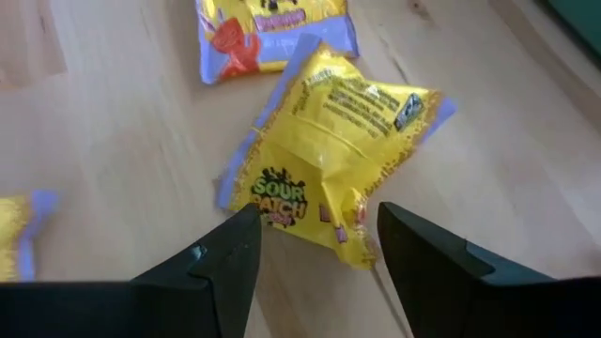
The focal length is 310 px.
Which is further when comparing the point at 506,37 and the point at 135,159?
the point at 506,37

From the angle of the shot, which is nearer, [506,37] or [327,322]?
[327,322]

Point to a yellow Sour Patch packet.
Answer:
(329, 151)

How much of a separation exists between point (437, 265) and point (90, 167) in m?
0.14

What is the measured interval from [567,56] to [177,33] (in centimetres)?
19.2

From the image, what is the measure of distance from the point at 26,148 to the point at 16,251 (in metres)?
0.05

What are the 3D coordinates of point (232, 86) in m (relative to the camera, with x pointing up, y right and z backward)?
(0.037, -0.031, -0.141)

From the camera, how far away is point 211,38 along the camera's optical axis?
0.14m

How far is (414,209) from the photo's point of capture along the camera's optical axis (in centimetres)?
12.5

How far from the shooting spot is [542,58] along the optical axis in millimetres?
147

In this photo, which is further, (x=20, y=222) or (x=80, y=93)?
(x=80, y=93)

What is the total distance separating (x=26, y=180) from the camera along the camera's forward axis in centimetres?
12.7

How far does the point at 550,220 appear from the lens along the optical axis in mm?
123

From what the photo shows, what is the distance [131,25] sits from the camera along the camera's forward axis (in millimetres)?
151

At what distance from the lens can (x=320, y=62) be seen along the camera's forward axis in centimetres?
10.8

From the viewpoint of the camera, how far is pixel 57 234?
0.12 metres

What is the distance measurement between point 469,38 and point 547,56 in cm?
3.8

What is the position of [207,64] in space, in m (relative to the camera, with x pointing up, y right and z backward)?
(0.047, -0.041, -0.137)
